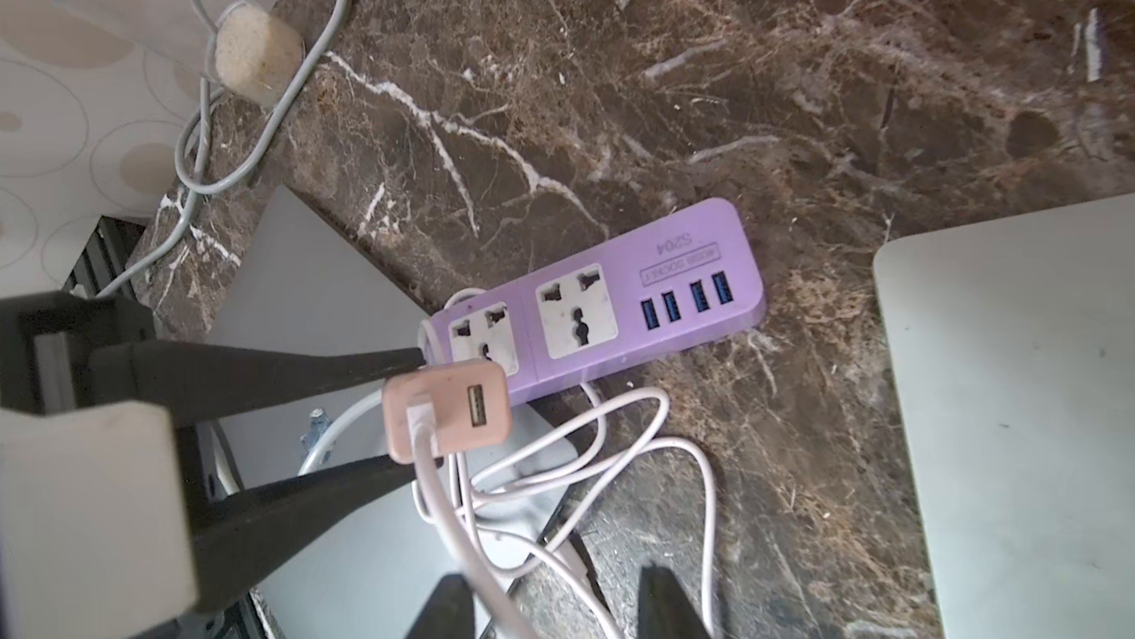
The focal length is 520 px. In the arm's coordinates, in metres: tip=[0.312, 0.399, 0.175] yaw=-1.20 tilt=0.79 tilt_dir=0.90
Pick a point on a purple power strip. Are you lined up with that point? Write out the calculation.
Purple power strip: pixel (659, 291)
Spot straight below the gripper: (714, 490)
Gap right in the picture ≈ -0.015 m
Gap up in the picture ≈ 0.078 m
Picture right, in the arm's axes = (cos(yaw), sin(yaw)) = (cos(-1.20), sin(-1.20)) = (0.362, -0.932)
Picture up, in the arm's axes = (-sin(yaw), cos(yaw)) = (0.932, 0.362)
Move = gap right * picture right + gap up * picture up = -0.015 * (0.362, -0.932) + 0.078 * (0.932, 0.362) = (0.067, 0.042) m
New position = tip + move = (0.312, 0.399) + (0.067, 0.042) = (0.379, 0.441) m
Length of the move = sqrt(0.067^2 + 0.042^2) = 0.079 m
Lined up (within 0.02 m)? 0.079 >= 0.02, so no
